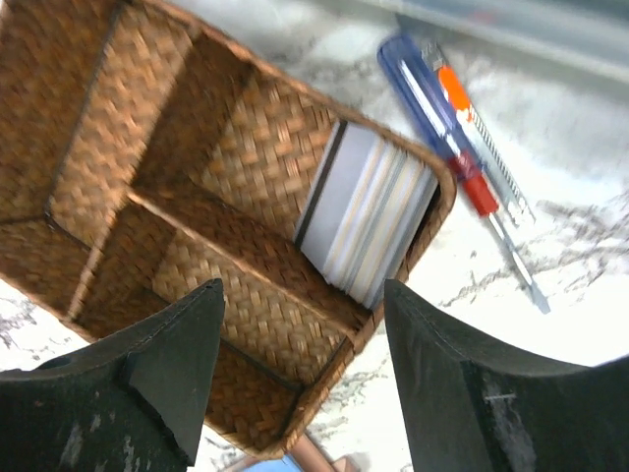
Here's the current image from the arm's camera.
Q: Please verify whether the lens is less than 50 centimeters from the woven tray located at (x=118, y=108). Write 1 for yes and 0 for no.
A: 1
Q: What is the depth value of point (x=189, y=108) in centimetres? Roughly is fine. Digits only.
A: 23
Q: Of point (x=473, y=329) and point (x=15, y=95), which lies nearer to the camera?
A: point (x=473, y=329)
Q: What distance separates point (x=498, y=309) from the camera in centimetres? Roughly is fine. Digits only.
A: 25
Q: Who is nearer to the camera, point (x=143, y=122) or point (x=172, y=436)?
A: point (x=172, y=436)
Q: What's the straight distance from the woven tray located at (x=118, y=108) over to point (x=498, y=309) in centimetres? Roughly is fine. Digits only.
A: 31
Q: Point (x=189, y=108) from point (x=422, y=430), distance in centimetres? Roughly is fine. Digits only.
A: 21
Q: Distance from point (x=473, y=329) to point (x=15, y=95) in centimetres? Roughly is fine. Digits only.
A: 31
